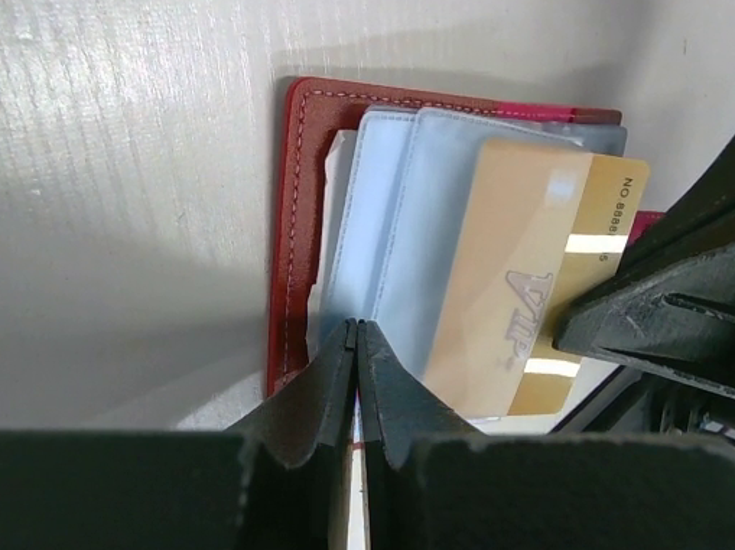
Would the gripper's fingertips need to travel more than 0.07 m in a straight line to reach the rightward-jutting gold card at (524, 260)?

No

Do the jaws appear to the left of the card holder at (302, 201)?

No

